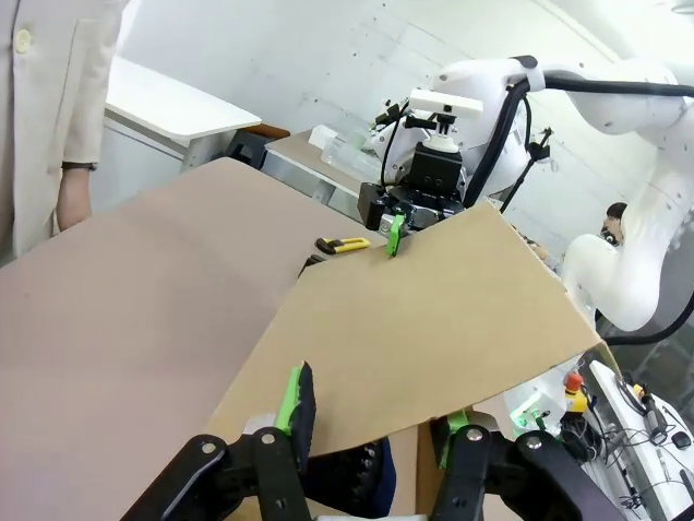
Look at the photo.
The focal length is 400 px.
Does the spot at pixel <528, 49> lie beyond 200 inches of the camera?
No

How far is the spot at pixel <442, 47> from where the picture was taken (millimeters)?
2730 millimeters or so.

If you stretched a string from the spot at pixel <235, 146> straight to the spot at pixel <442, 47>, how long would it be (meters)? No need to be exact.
~1.78 meters

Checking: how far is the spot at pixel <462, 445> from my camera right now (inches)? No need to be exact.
The camera is 4 inches from the spot at pixel <462, 445>.

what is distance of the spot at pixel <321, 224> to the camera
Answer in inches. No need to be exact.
Roughly 28 inches.

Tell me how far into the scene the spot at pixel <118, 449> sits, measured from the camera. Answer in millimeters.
It's roughly 218 millimeters from the lens.

